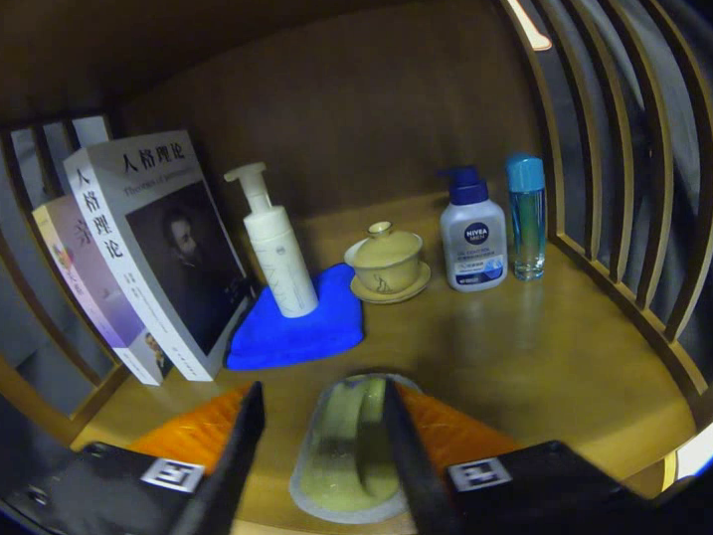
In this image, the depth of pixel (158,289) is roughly 9 in.
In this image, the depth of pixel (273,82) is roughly 12 in.
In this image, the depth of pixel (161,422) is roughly 9 in.
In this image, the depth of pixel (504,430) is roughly 7 in.
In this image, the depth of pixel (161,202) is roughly 10 in.
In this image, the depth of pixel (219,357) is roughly 12 in.
